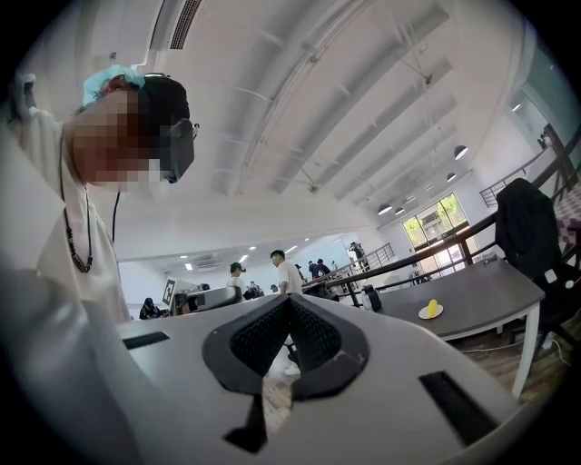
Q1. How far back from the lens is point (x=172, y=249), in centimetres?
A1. About 202.8 centimetres from the camera.

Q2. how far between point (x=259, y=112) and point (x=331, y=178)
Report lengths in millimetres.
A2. About 2727 millimetres, straight-line.

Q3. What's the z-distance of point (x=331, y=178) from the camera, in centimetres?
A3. 380.8 centimetres from the camera.

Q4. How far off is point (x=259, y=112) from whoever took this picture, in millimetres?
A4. I'd estimate 1625 millimetres.

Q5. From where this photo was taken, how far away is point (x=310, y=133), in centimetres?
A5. Approximately 233.3 centimetres.

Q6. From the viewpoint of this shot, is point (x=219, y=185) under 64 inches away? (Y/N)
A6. N

